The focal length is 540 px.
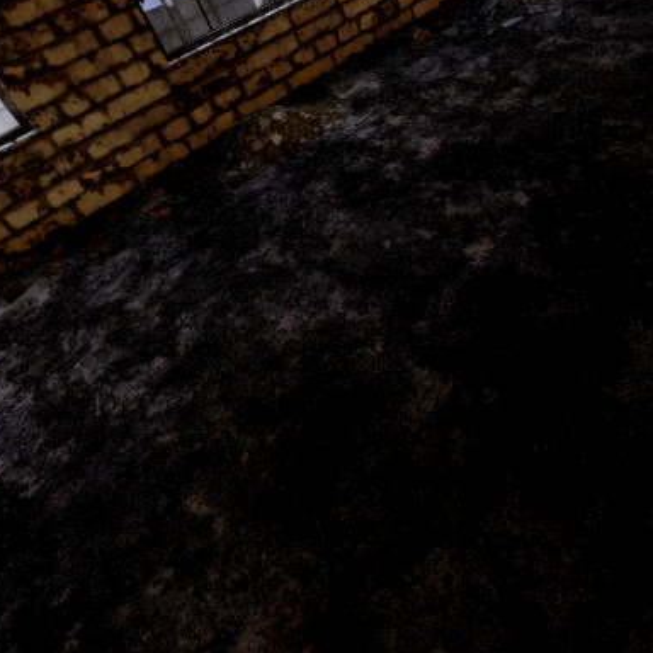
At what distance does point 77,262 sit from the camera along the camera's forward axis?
20.0 feet

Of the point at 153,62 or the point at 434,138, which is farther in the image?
the point at 153,62

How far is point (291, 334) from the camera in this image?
4150 millimetres

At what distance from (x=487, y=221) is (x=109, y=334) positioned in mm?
3299

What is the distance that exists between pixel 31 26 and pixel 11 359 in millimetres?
3341

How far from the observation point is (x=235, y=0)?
75.7ft

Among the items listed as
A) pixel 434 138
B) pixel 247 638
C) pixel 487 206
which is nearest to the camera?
pixel 247 638

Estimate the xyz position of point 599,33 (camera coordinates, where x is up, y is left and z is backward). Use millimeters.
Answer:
(3557, -3305, -5739)

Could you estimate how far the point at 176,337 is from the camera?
15.2ft

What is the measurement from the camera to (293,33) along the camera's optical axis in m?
7.11

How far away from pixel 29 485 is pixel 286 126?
14.2 feet

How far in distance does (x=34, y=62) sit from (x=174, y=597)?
5.40 metres

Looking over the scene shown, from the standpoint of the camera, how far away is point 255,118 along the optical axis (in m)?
6.46

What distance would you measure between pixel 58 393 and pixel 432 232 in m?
3.16

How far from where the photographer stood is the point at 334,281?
172 inches

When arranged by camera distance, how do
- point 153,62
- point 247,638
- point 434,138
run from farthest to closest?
1. point 153,62
2. point 434,138
3. point 247,638

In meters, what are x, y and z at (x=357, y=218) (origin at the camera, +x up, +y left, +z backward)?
(1.00, -0.31, -4.86)

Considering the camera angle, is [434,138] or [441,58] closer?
[434,138]

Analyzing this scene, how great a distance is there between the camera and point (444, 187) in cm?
471

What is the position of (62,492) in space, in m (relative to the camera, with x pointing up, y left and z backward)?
(-1.00, 1.62, -3.95)

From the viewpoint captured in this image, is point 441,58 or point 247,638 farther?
point 441,58

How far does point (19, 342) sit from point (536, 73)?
19.2 feet

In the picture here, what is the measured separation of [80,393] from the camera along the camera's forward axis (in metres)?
4.58
